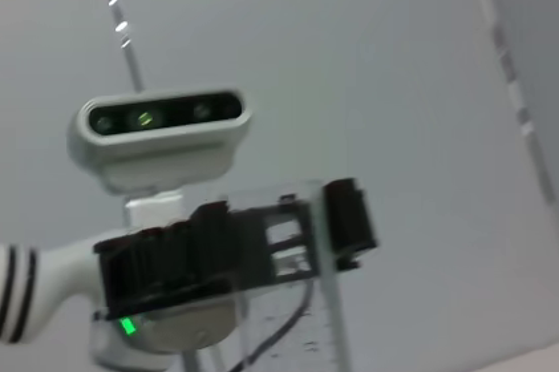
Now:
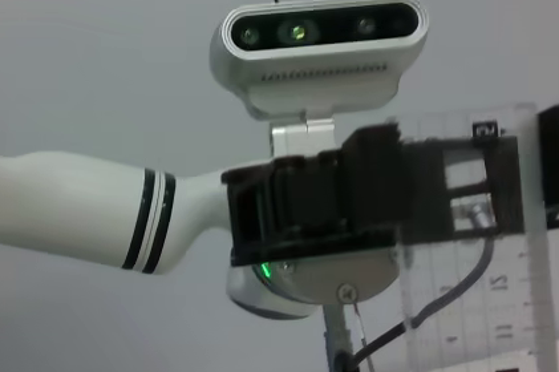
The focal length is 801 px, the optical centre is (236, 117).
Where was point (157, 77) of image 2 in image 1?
[20, 153]
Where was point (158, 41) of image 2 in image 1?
[22, 118]
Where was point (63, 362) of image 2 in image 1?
out of view
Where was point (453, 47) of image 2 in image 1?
[299, 120]
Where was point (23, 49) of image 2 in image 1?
out of view
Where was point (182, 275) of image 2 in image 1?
[46, 349]
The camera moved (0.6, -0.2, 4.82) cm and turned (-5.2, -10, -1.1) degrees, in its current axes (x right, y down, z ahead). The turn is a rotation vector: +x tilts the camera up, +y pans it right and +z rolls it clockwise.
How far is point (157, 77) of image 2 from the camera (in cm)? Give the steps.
Same point in image 1: (20, 153)
Lens distortion: small
Without the rotation = (20, 153) rotated by (5.2, 10, 1.1) degrees = (165, 77)
Shift in x = 165 - 157 = 8 px, too small to triangulate
Depth ~ 79.8 cm
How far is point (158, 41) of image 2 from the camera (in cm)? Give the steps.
Same point in image 1: (22, 118)
Lens distortion: small
Without the rotation = (22, 118) rotated by (5.2, 10, 1.1) degrees = (167, 43)
Shift in x = 167 - 158 = 9 px, too small to triangulate
Depth ~ 79.7 cm
